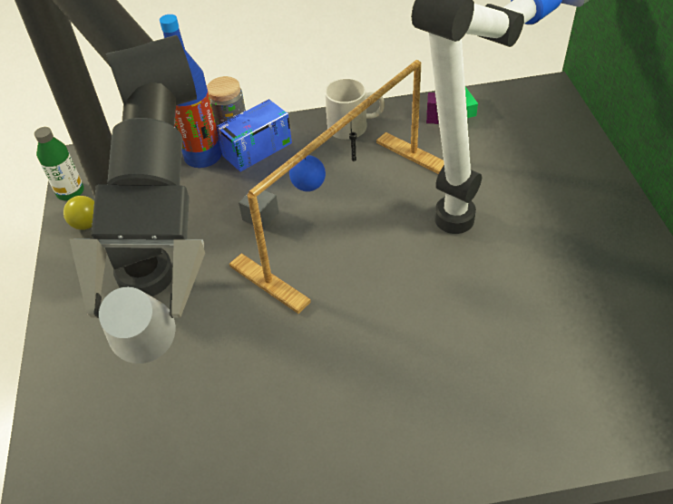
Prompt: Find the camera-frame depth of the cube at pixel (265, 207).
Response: Somewhere near 123 cm.

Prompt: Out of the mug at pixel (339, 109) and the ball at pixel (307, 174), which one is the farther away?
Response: Farther: the mug

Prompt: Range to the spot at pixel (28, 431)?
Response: Estimated at 102 cm.

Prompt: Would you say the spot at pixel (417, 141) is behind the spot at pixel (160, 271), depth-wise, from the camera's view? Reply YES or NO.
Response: YES

